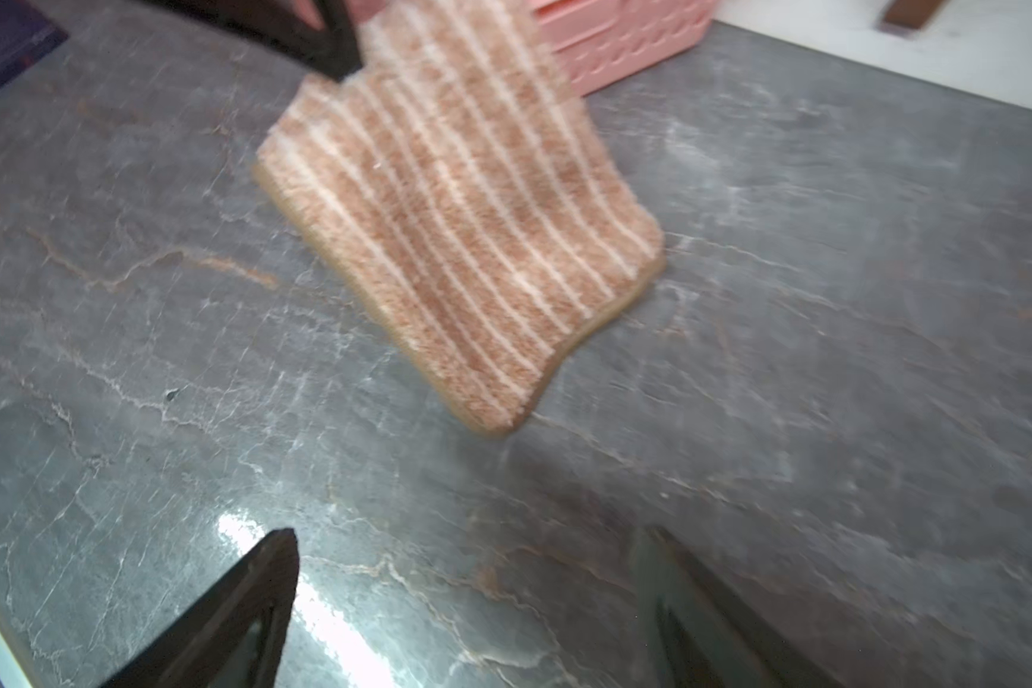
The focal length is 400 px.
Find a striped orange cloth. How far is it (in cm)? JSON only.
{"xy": [436, 169], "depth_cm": 17.9}
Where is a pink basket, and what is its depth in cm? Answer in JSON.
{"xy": [618, 23], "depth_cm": 23.3}
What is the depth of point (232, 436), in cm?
20.9
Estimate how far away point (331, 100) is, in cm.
16.5
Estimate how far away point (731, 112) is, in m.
0.26
